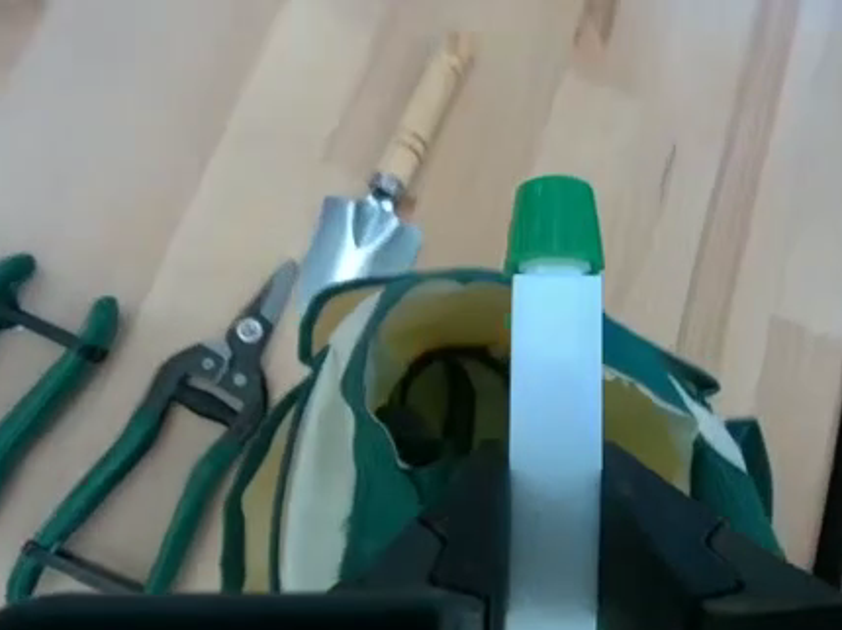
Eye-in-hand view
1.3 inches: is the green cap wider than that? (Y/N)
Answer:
N.
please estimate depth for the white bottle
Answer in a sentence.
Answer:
Looking through the camera, the white bottle is about 3.7 inches away.
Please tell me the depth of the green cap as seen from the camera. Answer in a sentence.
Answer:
The depth at the green cap is 4.0 inches.
